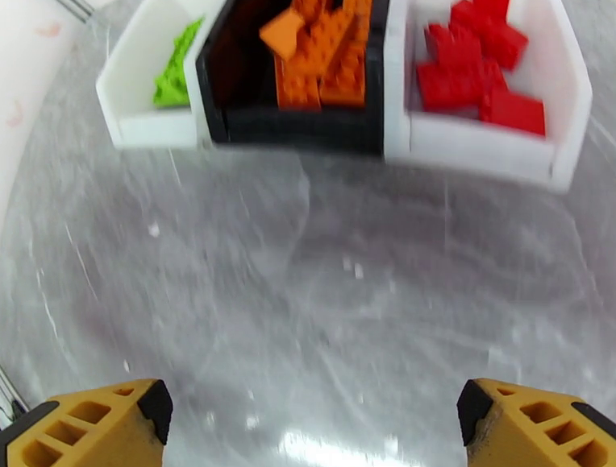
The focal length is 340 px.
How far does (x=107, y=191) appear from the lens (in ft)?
0.991

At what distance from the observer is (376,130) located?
7.23 inches

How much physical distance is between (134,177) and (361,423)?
0.943ft

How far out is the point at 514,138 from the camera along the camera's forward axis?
6.13 inches

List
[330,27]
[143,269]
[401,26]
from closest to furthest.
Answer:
[401,26], [330,27], [143,269]

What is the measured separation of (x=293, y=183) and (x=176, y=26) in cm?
23.2

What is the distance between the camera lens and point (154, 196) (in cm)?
27.8

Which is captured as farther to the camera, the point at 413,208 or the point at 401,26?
the point at 413,208

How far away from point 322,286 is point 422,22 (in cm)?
23.2

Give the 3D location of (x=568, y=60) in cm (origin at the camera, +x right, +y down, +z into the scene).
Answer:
(14.9, -10.0, 12.5)

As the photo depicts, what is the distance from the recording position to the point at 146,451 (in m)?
0.070

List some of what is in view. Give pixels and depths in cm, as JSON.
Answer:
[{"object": "containers", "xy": [295, 127], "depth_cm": 20.3}]

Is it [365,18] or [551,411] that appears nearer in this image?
[551,411]

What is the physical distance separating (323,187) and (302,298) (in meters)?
0.077

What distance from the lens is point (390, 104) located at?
0.169 m

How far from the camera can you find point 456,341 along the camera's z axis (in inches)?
7.35

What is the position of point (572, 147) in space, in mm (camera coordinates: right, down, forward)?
(148, -49, 138)

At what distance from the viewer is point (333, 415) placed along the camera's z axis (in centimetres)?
19.9
